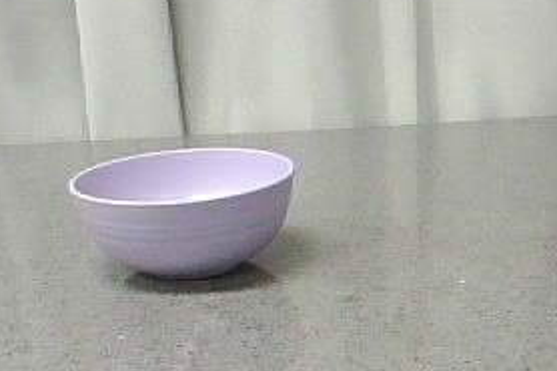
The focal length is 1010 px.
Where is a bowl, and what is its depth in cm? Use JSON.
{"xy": [187, 213], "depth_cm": 53.8}
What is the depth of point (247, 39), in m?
0.993
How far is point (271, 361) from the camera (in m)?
0.478
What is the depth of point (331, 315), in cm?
53.0
